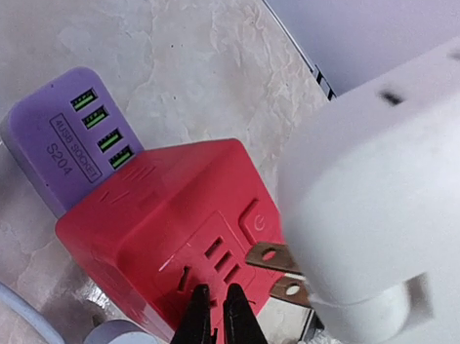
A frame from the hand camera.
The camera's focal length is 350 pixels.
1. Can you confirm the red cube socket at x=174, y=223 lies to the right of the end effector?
No
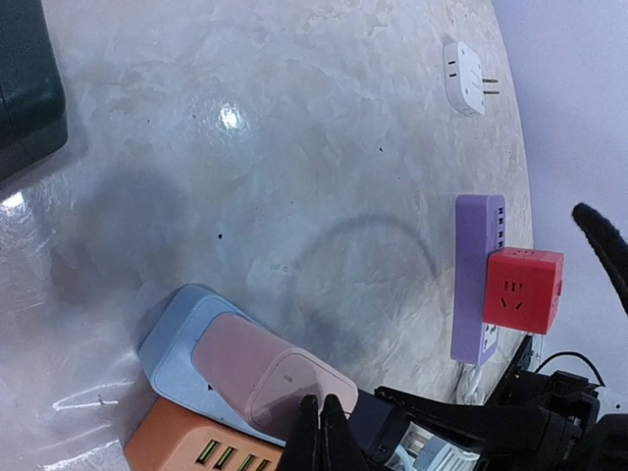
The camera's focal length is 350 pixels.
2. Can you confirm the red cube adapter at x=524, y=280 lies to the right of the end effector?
Yes
